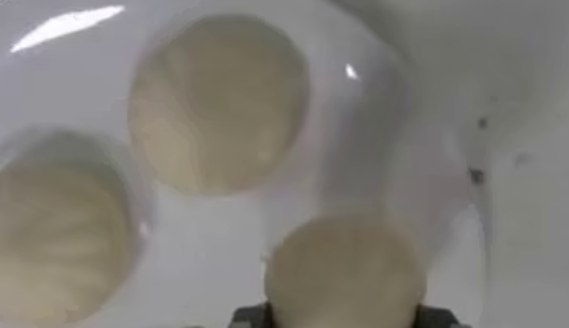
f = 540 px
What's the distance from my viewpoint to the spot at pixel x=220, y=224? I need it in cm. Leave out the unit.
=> 31.7
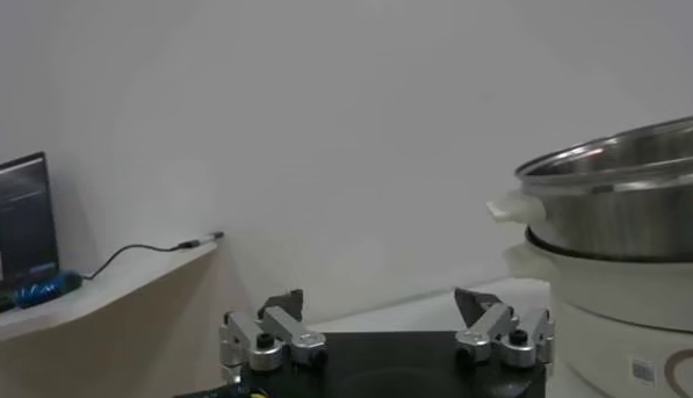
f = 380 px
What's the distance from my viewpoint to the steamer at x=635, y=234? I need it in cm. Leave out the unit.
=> 27.1
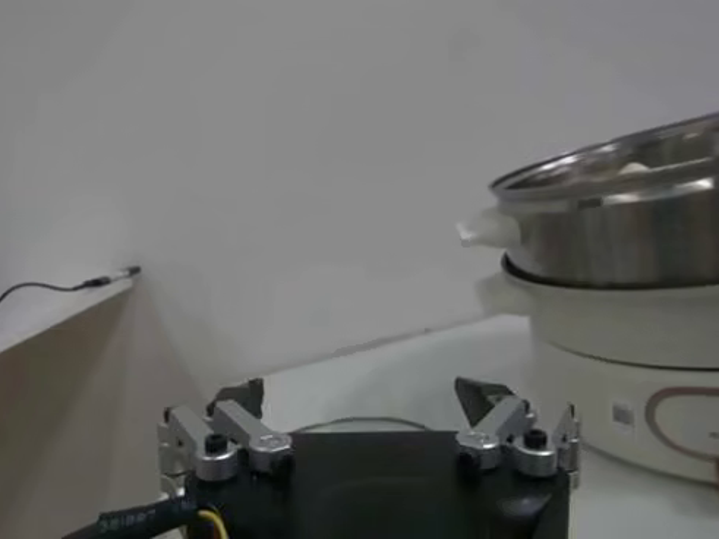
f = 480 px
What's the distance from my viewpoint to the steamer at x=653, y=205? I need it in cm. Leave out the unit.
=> 28.6
